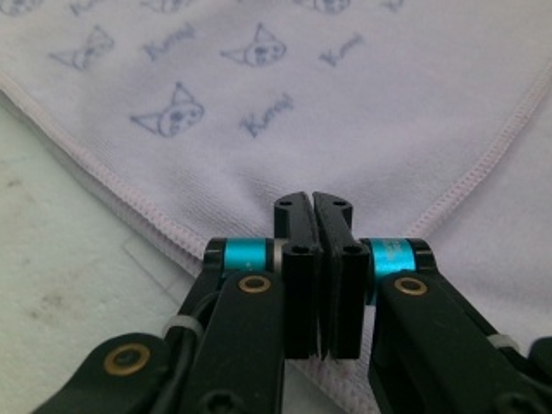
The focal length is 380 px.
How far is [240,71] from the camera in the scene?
0.568 ft

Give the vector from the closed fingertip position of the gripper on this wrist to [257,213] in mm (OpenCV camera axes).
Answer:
(-15, -6, 10)

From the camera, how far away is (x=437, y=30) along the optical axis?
0.623 ft

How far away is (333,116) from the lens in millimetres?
163

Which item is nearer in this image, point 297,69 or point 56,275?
point 56,275

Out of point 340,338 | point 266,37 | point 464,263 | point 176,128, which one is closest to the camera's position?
point 340,338

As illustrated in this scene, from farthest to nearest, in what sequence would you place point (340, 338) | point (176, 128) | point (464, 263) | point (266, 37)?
1. point (266, 37)
2. point (176, 128)
3. point (464, 263)
4. point (340, 338)

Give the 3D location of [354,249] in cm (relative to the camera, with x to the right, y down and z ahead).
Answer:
(1.7, 0.9, 7.9)

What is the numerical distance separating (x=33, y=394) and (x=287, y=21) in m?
0.186

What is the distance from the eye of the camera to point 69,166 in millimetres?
148

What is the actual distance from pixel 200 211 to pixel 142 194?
0.085 feet

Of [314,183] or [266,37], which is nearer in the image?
[314,183]

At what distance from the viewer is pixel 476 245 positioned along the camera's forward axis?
0.426 feet

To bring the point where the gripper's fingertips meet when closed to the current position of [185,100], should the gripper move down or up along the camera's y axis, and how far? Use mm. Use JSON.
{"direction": "up", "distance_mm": 54}

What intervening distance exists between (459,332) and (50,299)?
121mm

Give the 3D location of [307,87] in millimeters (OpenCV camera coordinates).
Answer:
(14, -54, 170)

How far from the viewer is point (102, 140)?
153 mm

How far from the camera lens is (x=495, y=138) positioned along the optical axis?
153 millimetres

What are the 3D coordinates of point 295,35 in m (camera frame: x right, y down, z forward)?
(0.010, -0.085, 0.185)

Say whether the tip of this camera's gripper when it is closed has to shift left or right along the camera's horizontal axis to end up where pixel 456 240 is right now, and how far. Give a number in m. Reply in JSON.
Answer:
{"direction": "right", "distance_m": 0.050}

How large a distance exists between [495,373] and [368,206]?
82 mm

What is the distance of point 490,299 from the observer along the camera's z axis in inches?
4.63

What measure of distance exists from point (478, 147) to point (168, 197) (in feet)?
0.400

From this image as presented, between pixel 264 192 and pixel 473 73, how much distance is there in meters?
0.122

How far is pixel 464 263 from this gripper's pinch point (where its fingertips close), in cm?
5.4

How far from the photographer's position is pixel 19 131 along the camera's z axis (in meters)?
0.156

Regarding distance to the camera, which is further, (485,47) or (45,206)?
(485,47)
